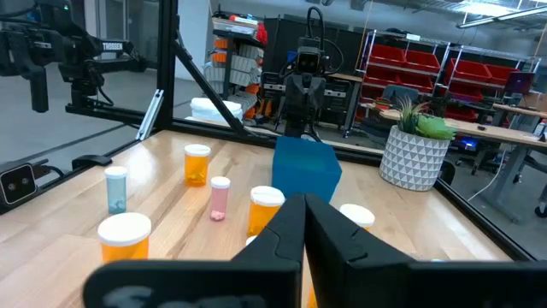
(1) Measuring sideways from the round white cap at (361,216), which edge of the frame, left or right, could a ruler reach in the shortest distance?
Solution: right
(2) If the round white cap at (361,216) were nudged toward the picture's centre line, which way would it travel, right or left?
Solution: left
